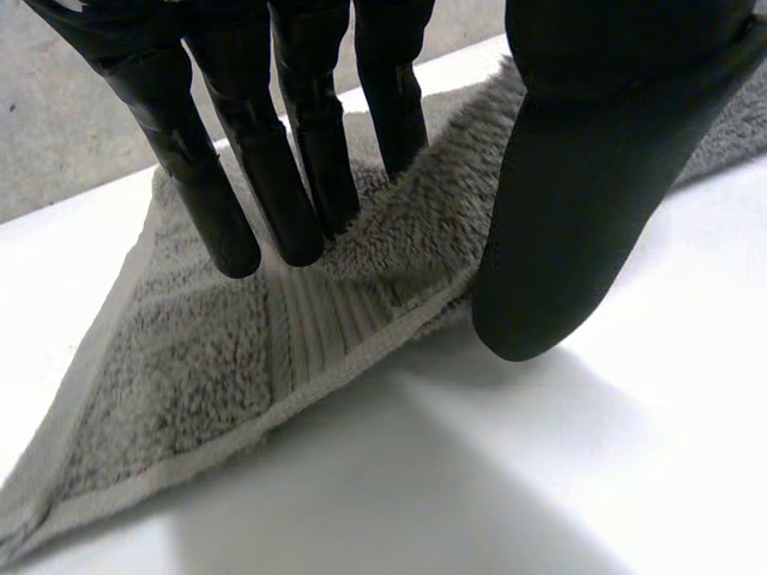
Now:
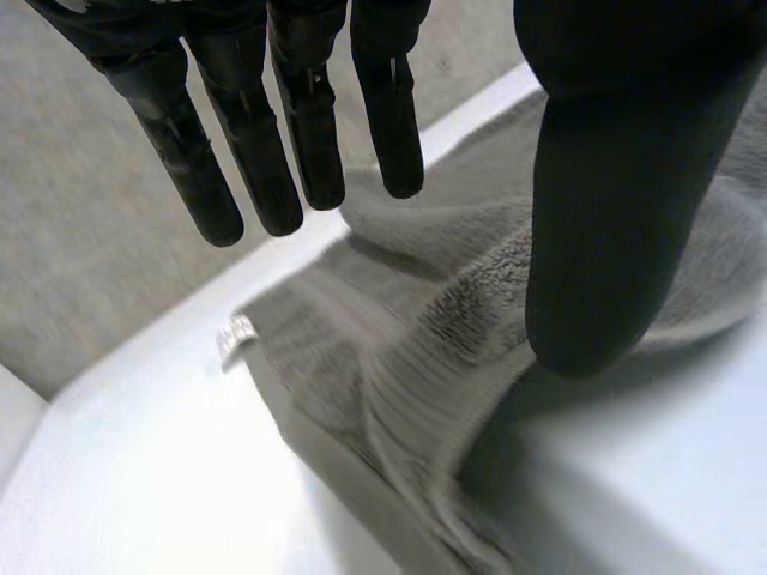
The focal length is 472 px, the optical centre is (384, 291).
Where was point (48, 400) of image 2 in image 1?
out of view
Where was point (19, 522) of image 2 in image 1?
out of view
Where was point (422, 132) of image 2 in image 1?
hidden
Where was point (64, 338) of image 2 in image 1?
out of view
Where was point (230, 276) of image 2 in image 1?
[17, 226]
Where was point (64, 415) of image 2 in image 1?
out of view
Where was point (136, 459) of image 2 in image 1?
out of view
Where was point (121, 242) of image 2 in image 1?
out of view
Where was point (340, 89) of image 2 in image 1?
hidden
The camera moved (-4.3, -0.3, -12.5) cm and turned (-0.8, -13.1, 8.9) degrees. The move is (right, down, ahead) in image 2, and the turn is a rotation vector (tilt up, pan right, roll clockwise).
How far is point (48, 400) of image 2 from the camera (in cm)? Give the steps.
Match in image 1: out of view, so can't triangulate
Depth by eye ≈ 64.6 cm
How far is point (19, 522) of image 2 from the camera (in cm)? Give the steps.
Match in image 1: out of view, so can't triangulate
Depth by eye ≈ 39.1 cm
